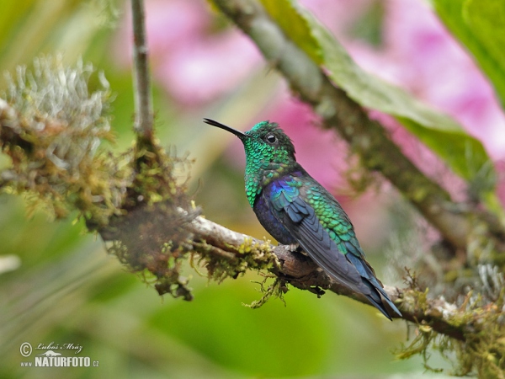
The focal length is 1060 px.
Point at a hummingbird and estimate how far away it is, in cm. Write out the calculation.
Location: (305, 211)
Edges: (209, 119), (390, 317)
Size in the image = sqrt((390 - 209)^2 + (317 - 119)^2) = 268 px
Actual size: about 10.1 cm
Depth = focal length * actual size / size in the image = 1060 * 10.1 / 268 = 39.9 cm
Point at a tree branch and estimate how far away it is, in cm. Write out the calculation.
Location: (319, 279)
Edges: (188, 228), (473, 329)
Size in the image = sqrt((473 - 188)^2 + (329 - 228)^2) = 302 px
Actual size: about 11.0 cm
Depth = focal length * actual size / size in the image = 1060 * 11.0 / 302 = 38.6 cm
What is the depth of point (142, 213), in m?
0.353
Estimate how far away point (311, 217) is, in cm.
39.7
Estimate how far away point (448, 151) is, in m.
0.548
